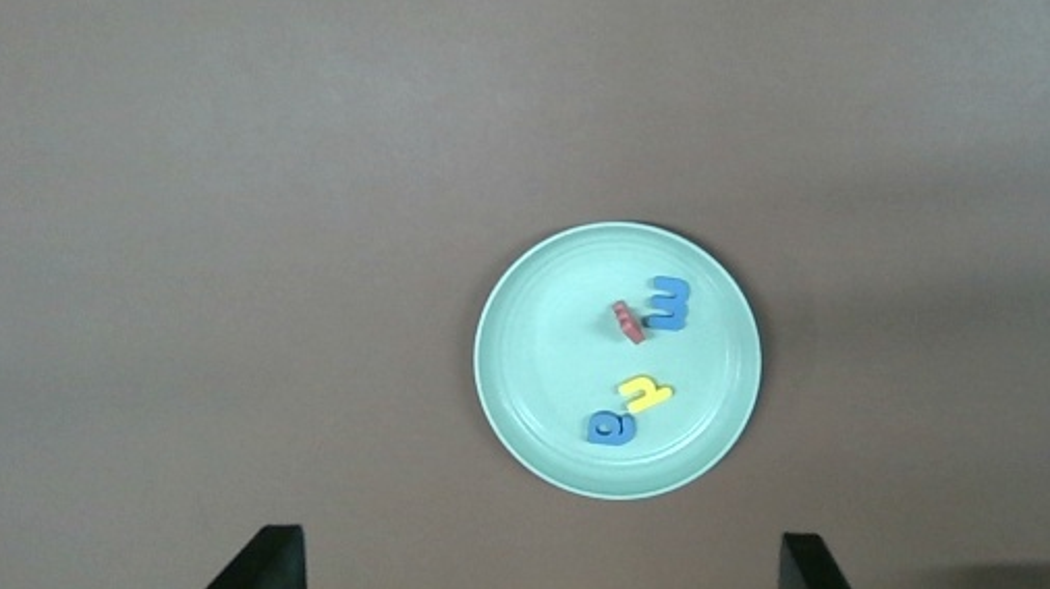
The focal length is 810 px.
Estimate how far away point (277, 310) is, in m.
0.594
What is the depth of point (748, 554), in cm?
60.5
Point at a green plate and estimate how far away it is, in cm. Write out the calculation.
Position in the image: (555, 353)
Edge pixels: (476, 360), (760, 360)
Size in the image = 760 - 476 = 284 px
Actual size ≈ 19.9 cm
Depth = focal length × actual size / size in the image = 810 × 19.9 / 284 = 56.8 cm
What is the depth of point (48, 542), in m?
0.633
